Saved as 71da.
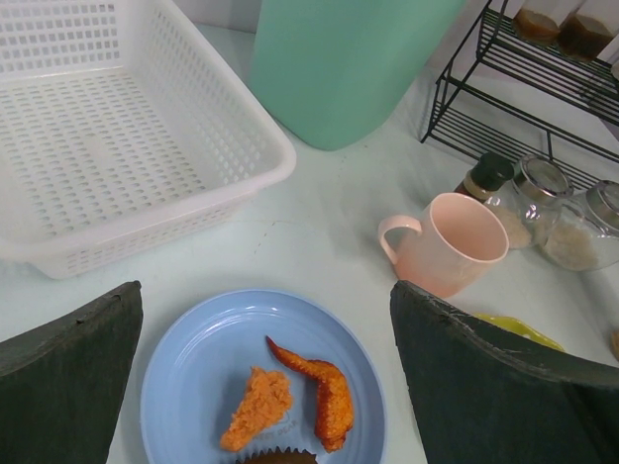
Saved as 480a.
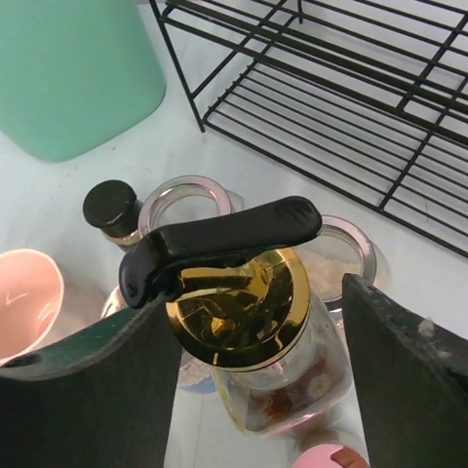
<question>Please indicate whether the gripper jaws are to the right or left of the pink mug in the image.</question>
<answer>Right</answer>
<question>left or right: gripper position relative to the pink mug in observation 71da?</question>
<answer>Left</answer>
